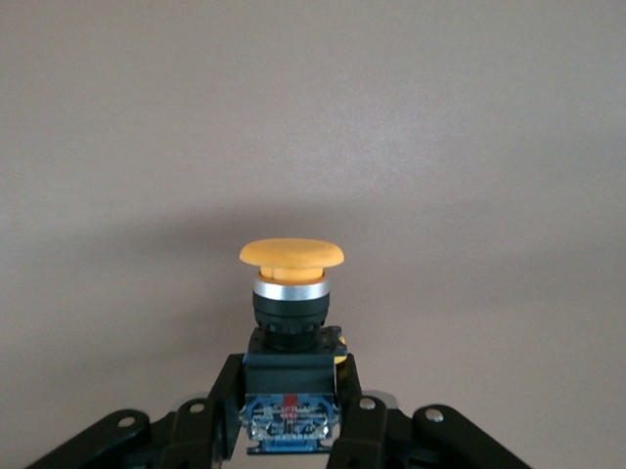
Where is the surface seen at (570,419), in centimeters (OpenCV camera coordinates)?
(19.7, 14.2, 28.9)

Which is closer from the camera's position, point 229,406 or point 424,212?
point 229,406

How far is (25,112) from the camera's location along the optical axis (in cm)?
24.9

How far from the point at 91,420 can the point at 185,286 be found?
0.125m

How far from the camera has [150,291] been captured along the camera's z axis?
0.267 metres

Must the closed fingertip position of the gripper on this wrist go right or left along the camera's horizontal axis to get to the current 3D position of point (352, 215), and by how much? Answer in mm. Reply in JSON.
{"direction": "right", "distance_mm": 37}

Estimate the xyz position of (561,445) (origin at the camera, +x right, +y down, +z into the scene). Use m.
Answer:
(0.192, 0.163, 0.291)

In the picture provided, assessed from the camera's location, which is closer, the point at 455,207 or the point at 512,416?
the point at 455,207

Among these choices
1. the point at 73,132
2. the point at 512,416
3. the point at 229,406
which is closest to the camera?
the point at 229,406

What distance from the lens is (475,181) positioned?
0.264 meters

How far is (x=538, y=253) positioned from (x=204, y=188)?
24.1 cm

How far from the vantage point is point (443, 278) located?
0.892 ft

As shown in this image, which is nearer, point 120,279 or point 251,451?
point 251,451

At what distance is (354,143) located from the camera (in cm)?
25.8

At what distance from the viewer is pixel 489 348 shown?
11.00 inches

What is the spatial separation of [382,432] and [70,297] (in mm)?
251

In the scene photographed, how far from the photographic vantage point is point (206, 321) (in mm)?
271

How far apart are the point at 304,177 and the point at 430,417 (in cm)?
18.3

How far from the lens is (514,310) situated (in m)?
0.276

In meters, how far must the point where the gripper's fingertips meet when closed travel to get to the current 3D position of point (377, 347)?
0.128

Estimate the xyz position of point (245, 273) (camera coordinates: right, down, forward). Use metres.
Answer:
(-0.049, 0.026, 0.267)

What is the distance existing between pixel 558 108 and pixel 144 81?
0.281 meters

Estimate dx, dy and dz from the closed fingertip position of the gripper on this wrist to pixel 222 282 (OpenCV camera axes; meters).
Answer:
(-0.055, -0.027, 0.104)

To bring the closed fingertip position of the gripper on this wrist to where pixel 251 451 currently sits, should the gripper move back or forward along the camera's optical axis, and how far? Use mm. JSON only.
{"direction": "back", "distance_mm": 24}

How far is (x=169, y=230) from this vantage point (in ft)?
0.858

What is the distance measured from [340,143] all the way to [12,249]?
239 millimetres

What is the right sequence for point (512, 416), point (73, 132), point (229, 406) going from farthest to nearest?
point (512, 416) → point (73, 132) → point (229, 406)
